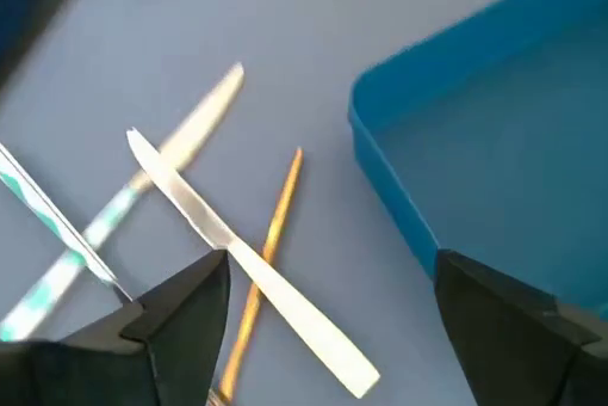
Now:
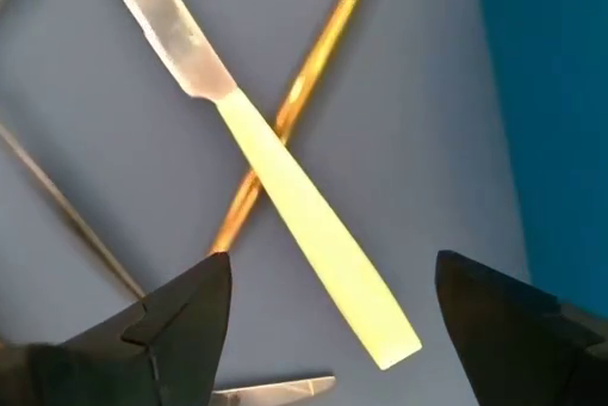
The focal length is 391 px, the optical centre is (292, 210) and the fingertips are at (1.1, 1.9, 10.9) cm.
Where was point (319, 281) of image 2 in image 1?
[307, 346]
